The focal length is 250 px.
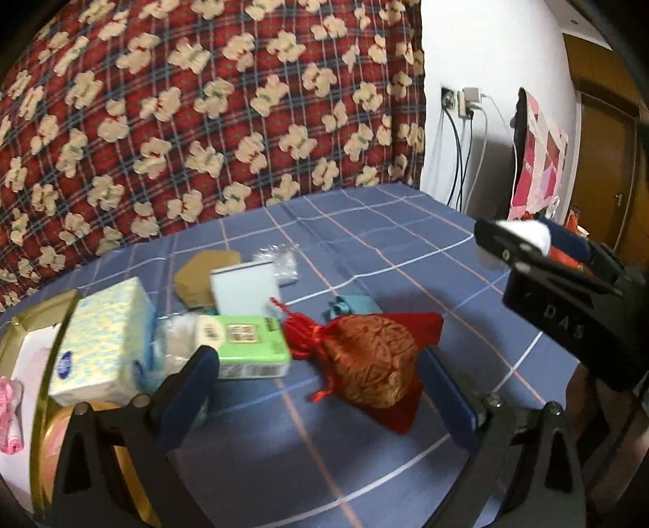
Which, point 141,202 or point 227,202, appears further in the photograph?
point 227,202

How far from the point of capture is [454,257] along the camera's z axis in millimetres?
311

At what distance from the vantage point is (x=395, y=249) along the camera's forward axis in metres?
0.328

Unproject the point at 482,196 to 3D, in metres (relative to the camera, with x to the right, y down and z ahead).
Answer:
(0.644, -0.317, 0.771)

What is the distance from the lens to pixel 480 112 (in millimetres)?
543

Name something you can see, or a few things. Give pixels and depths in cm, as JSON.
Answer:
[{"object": "red drawstring pouch", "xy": [369, 362], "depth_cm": 14.4}]

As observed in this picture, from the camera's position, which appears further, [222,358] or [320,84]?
[320,84]

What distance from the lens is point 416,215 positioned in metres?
0.424

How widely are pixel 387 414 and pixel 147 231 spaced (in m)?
0.493

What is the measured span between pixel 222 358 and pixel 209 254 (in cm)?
14.8

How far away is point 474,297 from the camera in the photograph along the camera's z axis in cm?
24.1

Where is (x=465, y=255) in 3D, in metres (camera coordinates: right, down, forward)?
(0.214, -0.032, 0.312)

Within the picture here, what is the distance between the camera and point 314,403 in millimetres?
163

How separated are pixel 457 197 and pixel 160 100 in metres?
0.863

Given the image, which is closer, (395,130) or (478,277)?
(478,277)

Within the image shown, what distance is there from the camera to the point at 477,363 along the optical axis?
0.570ft

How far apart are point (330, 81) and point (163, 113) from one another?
0.320 meters

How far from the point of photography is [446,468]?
0.110 m
